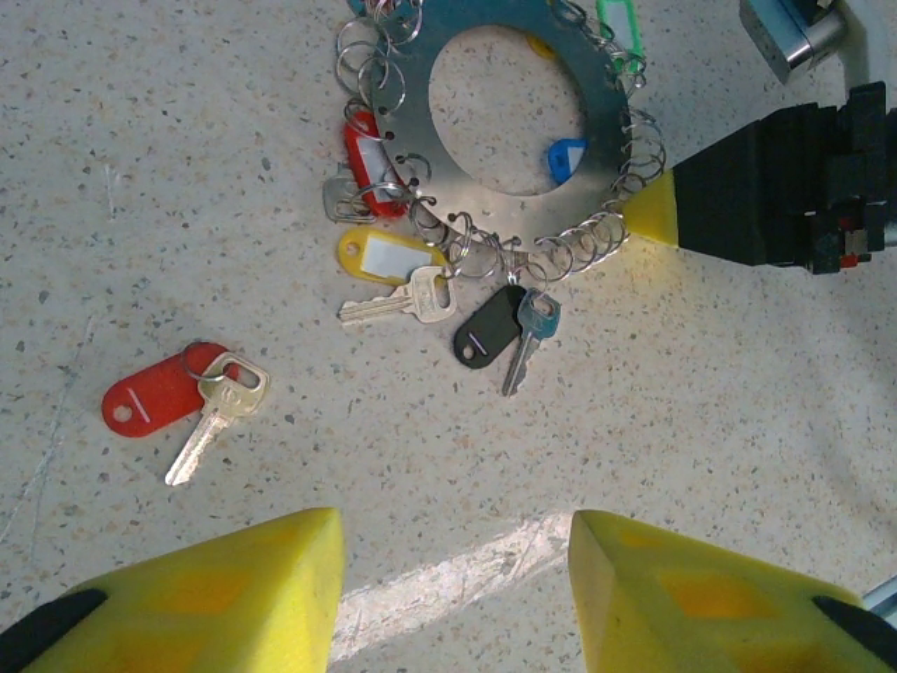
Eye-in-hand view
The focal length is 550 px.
Question: Does the black-tagged key at (491, 330) have a width larger than 5 cm?
A) Yes
B) No
Answer: B)

Question: Horizontally speaking, does the red-tagged key at (157, 396) need to move left or right to be in the middle of the image?
A) right
B) left
Answer: A)

Question: quick one: does the black-tagged key at (491, 330) move right or left to get to the red-tagged key at (157, 396)?
A) left
B) right
Answer: A)

